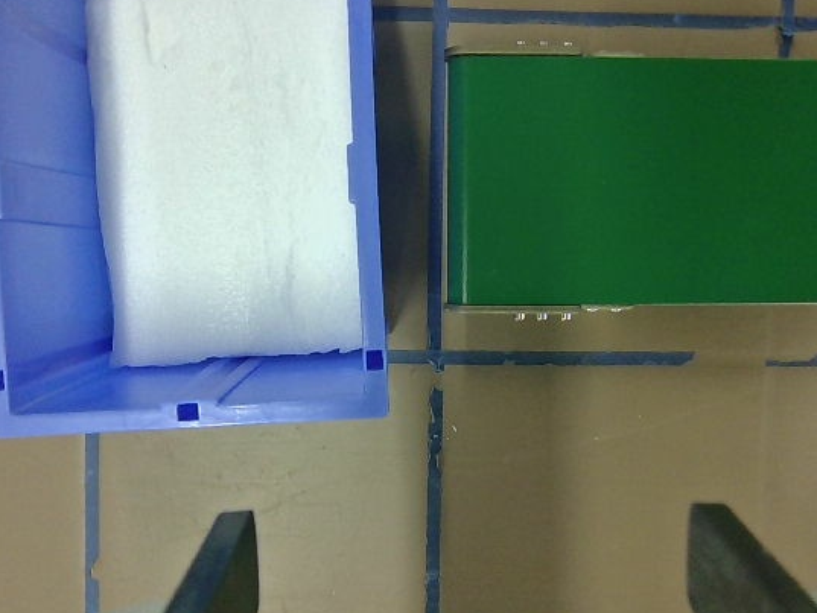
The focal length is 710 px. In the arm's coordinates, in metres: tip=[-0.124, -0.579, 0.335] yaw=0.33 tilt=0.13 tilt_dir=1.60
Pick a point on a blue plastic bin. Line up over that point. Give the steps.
Blue plastic bin: pixel (47, 314)
Going straight down, the gripper lands at: (415, 361)
Gap right in the picture: about -0.209 m
Gap up in the picture: about 0.043 m
Picture right, in the arm's axes = (cos(yaw), sin(yaw)) = (cos(0.33), sin(0.33)) = (0.946, 0.324)
Picture up, in the arm's axes = (-sin(yaw), cos(yaw)) = (-0.324, 0.946)
Move = gap right * picture right + gap up * picture up = -0.209 * (0.946, 0.324) + 0.043 * (-0.324, 0.946) = (-0.212, -0.027) m
Target = tip + move = (-0.124, -0.579) + (-0.212, -0.027) = (-0.336, -0.606) m
Distance to move = sqrt((-0.212)^2 + (-0.027)^2) = 0.214 m
Lined up before moving (within 0.02 m)? 0.214 >= 0.02, so no
